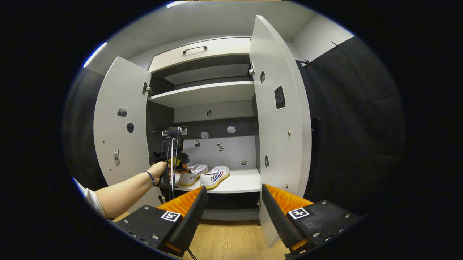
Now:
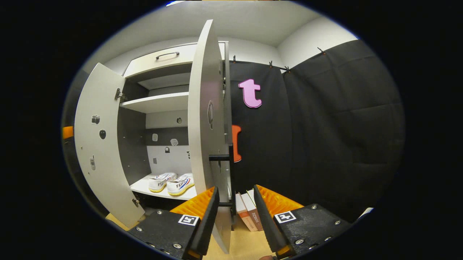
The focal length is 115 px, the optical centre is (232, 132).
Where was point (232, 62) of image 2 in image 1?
hidden
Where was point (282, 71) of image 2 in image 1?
[303, 65]
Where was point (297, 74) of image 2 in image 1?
[317, 67]
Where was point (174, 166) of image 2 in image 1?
[205, 159]
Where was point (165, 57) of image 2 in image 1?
[192, 51]
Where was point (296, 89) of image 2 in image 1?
[319, 82]
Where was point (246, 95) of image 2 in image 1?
hidden
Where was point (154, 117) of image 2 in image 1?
[182, 111]
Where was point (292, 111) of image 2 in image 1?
[317, 103]
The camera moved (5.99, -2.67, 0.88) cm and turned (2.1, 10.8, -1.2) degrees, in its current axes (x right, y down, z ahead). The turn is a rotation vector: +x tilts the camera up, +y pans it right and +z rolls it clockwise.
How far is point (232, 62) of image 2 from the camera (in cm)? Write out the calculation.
Same point in image 1: hidden, so can't triangulate
Depth ≈ 83.3 cm
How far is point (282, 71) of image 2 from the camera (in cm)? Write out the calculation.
Same point in image 1: (303, 65)
Lens distortion: too large to triangulate
Depth ≈ 95.1 cm
